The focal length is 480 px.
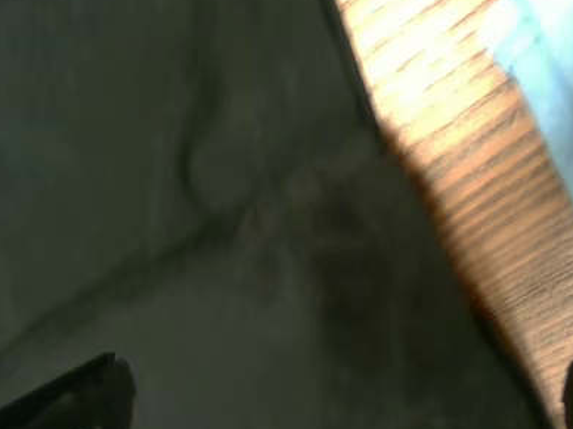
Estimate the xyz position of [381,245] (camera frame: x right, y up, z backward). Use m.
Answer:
(0.033, -0.011, -0.162)

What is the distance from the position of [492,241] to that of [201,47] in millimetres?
119

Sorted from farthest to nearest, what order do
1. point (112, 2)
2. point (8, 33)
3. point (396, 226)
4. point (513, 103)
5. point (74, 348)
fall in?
point (74, 348), point (8, 33), point (112, 2), point (396, 226), point (513, 103)

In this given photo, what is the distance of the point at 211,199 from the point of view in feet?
0.607

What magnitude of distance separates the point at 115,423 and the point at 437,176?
0.359ft

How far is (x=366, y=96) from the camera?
0.151m

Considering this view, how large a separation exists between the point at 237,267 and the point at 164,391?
2.95 inches

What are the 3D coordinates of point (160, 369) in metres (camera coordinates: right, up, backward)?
(-0.054, -0.068, -0.219)

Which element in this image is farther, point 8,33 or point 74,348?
point 74,348

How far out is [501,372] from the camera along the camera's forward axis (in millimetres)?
156

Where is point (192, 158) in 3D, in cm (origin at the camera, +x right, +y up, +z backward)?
(-3.4, 2.1, -18.4)

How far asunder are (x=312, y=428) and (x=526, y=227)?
0.117 m

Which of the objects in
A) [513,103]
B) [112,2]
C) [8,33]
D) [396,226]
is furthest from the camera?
[8,33]

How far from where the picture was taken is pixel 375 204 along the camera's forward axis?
159mm

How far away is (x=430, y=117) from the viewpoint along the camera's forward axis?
0.145m

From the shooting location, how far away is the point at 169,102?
0.182 metres

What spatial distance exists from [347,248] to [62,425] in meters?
0.107

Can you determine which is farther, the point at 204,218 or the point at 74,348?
the point at 74,348

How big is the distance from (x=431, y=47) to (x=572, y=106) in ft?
0.145

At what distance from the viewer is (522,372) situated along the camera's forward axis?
0.154m

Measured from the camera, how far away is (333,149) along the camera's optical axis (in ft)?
0.527

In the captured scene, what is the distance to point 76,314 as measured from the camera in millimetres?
230

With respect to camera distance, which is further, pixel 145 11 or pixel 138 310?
pixel 138 310
